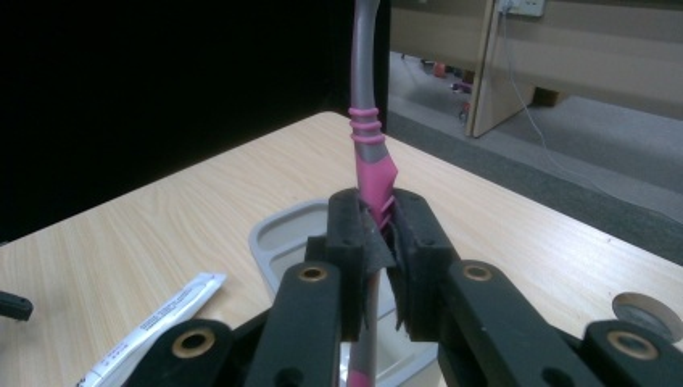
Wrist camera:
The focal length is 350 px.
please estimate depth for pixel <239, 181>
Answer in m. 0.500 meters
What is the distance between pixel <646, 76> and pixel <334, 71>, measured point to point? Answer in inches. 41.0 inches
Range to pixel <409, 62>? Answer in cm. 261.0 centimeters
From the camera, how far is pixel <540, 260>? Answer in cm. 35.7 centimeters
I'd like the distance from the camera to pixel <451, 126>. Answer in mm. 1839 millimeters
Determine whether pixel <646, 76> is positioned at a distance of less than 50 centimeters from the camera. no
